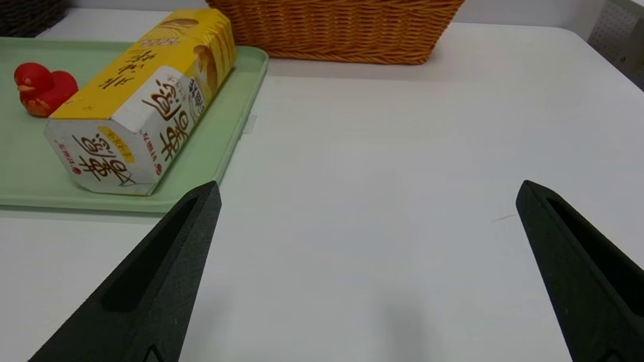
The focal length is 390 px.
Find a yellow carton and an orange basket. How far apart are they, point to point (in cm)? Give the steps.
Yellow carton: at (118, 130), depth ≈ 23.1 cm
Orange basket: at (347, 26), depth ≈ 40.7 cm
Gap in the image plane ≈ 20.4 cm
Depth gap = 40.7 − 23.1 = 17.6 cm
Distance = √(gap in the image plane² + depth gap²) = √(20.4² + 17.6²) = 26.9 cm
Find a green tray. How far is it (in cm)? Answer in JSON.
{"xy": [6, 170], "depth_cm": 28.8}
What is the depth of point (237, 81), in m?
0.399
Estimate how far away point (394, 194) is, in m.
0.282
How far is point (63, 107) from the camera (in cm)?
23.6
